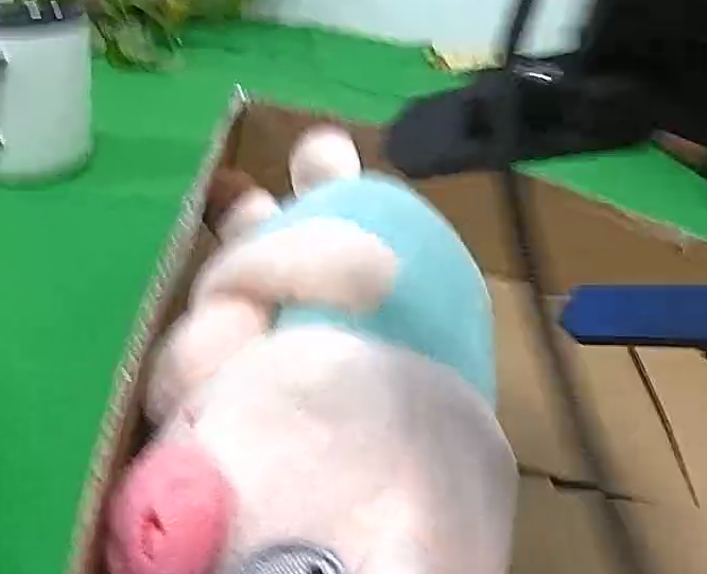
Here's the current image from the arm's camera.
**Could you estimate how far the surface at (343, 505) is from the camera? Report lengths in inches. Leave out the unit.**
4.7

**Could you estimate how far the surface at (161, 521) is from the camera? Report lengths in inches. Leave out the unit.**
4.4

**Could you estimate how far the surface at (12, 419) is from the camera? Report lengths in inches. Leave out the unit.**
10.6

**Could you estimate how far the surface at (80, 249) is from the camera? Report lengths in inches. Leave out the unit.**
15.4

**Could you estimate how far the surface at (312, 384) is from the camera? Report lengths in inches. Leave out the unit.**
5.2

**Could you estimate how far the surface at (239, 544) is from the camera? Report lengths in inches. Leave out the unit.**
4.5

